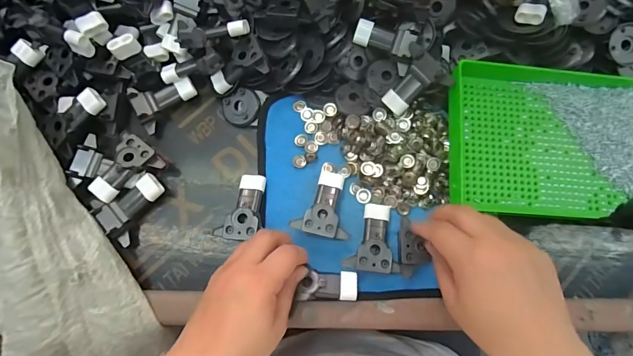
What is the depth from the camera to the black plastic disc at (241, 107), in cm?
39.2
